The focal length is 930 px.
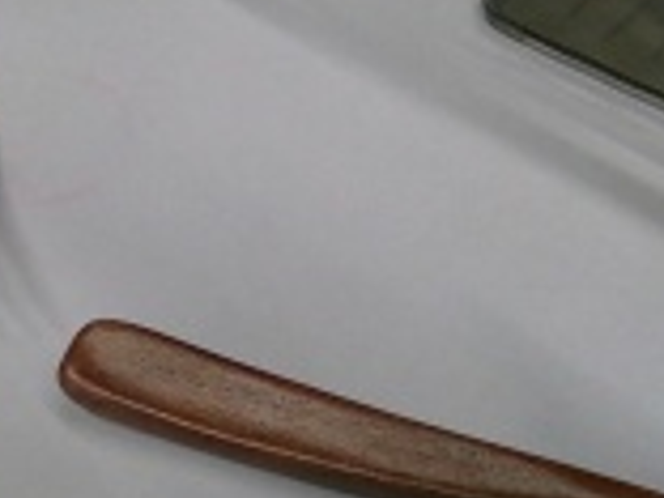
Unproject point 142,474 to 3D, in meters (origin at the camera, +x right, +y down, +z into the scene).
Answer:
(-0.029, 0.035, 0.141)

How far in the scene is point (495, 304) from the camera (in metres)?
0.169

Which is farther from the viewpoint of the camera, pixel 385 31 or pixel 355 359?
pixel 385 31

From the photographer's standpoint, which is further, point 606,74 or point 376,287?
point 606,74

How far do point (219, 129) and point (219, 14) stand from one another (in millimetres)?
38

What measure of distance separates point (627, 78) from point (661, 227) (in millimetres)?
40

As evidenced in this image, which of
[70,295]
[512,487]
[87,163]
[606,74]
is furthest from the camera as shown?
[606,74]

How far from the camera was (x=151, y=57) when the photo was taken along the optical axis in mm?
204

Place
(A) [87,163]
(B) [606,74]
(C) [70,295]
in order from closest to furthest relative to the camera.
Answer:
(C) [70,295], (A) [87,163], (B) [606,74]

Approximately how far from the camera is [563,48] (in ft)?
0.694

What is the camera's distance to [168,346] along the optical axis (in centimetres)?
15.0

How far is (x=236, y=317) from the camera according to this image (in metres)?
0.162

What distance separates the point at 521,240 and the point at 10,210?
0.315 feet

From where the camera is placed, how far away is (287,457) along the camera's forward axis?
142 millimetres

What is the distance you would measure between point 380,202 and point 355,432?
0.053 metres

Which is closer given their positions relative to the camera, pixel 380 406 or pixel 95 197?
pixel 380 406

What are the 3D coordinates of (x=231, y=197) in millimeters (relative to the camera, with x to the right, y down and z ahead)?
(-20, -10, 179)

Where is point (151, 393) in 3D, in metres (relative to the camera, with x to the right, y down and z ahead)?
(-0.029, 0.023, 0.145)

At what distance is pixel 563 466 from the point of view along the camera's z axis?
144 millimetres

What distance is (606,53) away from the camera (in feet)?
0.676

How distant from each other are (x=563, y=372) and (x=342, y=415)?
0.039 metres

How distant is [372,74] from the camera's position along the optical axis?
8.08 inches

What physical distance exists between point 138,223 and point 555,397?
3.11 inches
